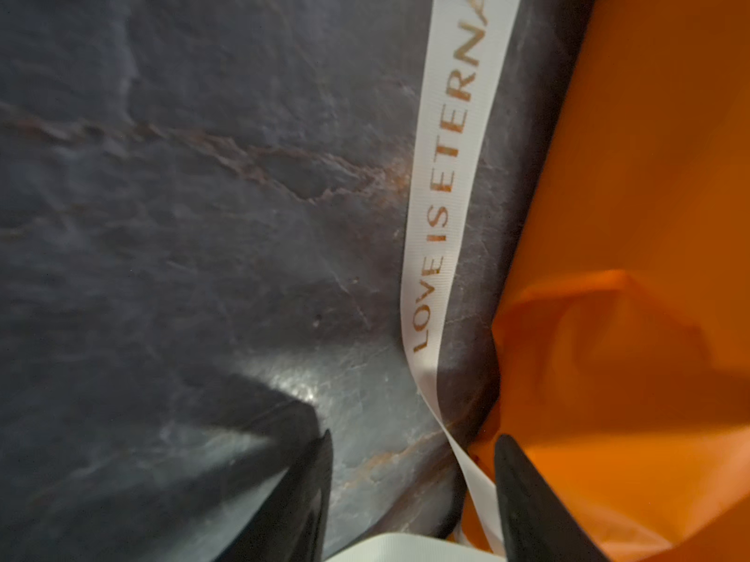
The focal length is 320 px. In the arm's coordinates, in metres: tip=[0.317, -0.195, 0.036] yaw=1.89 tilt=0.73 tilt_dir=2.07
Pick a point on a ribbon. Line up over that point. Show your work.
Ribbon: pixel (441, 204)
Going straight down, the gripper lands at: (360, 415)
Gap right in the image ≈ 0.033 m
Gap up in the image ≈ 0.065 m
Image right, in the arm's axes = (cos(yaw), sin(yaw)) = (cos(1.89), sin(1.89)) = (-0.314, 0.949)
Image up, in the arm's axes = (-sin(yaw), cos(yaw)) = (-0.949, -0.314)
Move = gap right * image right + gap up * image up = 0.033 * (-0.314, 0.949) + 0.065 * (-0.949, -0.314) = (-0.072, 0.011) m
Target = tip + move = (0.317, -0.195) + (-0.072, 0.011) = (0.245, -0.184) m
Distance to move = sqrt((-0.072)^2 + 0.011^2) = 0.073 m
Lined up before moving (within 0.02 m)? 0.073 >= 0.02, so no
